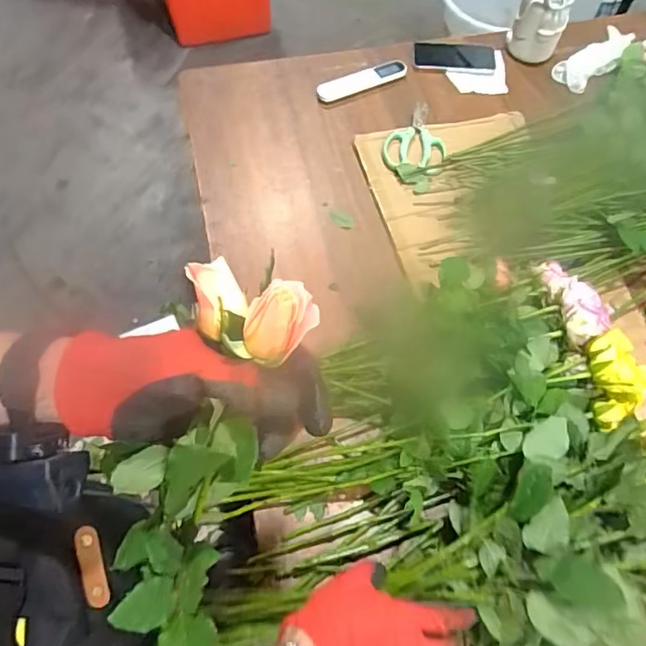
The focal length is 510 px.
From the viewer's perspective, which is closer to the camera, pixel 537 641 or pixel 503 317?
pixel 537 641

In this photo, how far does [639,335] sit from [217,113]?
0.79 m

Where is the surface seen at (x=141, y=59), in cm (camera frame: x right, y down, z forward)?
(-74.1, -108.6, 212.1)

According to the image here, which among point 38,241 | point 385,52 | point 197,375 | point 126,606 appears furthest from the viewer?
point 38,241

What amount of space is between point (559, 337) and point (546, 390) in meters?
0.08

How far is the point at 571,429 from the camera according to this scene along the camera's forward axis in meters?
0.54

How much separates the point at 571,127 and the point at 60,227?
1.49 m

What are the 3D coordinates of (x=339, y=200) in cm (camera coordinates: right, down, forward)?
(2.7, -19.5, 80.7)

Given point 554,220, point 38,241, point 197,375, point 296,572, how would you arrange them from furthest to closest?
point 38,241, point 554,220, point 296,572, point 197,375

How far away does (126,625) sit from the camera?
12.32 inches

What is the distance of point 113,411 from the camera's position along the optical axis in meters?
0.30

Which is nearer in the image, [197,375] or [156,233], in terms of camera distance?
[197,375]

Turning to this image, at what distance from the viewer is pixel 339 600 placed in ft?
1.48

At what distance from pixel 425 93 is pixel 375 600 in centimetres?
82.9

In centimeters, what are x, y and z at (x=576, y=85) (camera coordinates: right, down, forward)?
(51.7, -48.5, 100.8)

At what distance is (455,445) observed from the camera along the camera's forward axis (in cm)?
54.5

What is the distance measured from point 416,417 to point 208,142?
598 mm

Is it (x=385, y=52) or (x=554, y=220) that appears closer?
(x=554, y=220)

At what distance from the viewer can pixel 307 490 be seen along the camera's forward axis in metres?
0.58

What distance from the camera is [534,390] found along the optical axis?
0.55m

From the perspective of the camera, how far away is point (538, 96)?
38.92 inches

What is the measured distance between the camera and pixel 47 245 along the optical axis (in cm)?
165.6

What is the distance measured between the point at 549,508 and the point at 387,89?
74.9 cm
